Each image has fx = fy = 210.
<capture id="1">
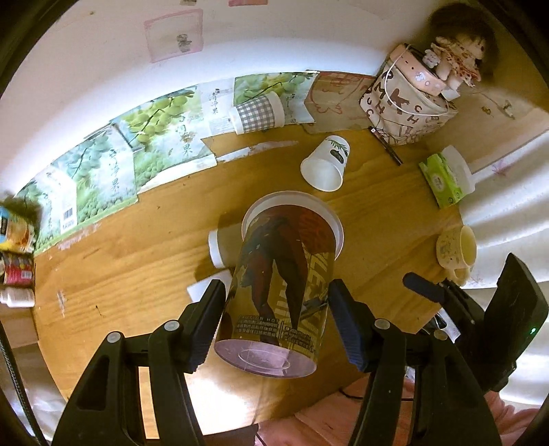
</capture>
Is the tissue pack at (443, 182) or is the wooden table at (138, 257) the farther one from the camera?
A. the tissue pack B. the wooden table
A
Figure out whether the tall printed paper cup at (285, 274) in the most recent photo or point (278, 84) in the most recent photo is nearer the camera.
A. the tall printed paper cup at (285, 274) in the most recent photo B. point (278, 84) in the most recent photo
A
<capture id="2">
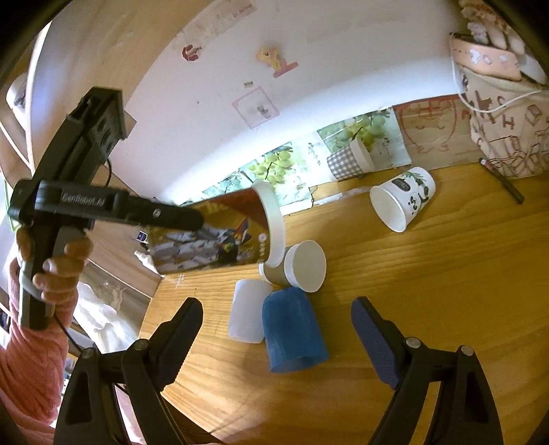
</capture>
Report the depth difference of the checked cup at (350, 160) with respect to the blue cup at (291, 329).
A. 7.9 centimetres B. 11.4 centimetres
B
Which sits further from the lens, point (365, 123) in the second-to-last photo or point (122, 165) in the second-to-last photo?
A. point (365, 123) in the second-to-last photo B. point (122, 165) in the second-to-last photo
A
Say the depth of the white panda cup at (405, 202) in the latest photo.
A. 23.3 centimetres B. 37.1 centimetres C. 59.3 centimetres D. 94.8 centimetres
A
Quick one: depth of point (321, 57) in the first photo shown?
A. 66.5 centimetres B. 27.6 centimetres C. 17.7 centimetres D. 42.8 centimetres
B
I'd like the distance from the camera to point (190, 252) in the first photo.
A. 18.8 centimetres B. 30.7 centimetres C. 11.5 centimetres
B
